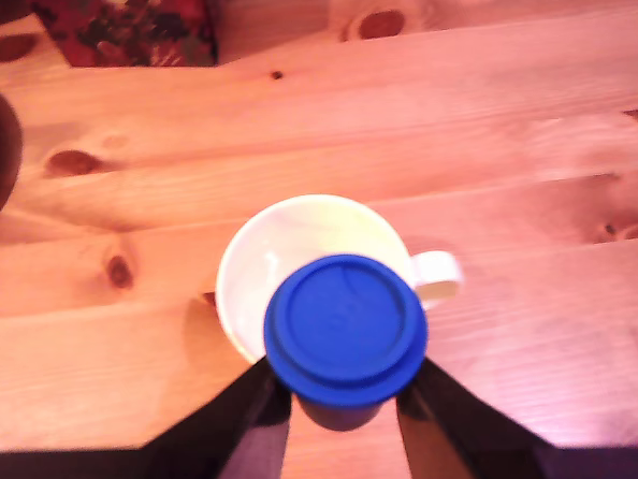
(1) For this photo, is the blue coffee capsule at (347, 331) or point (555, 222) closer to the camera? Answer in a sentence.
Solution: The blue coffee capsule at (347, 331) and point (555, 222) differ in depth, and the closer of them is the blue coffee capsule at (347, 331).
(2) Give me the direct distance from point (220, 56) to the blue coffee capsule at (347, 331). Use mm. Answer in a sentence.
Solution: The segment joining point (220, 56) and the blue coffee capsule at (347, 331) has a length of 325 millimetres.
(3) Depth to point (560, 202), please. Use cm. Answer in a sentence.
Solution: From where the picture was taken, point (560, 202) is about 30.1 centimetres away.
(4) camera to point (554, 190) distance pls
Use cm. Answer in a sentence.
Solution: From the lens, point (554, 190) is about 30.5 centimetres away.
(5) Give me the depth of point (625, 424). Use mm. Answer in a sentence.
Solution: From the viewpoint of this photo, point (625, 424) is 245 millimetres away.
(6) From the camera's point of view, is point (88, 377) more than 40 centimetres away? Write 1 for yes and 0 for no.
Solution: 0
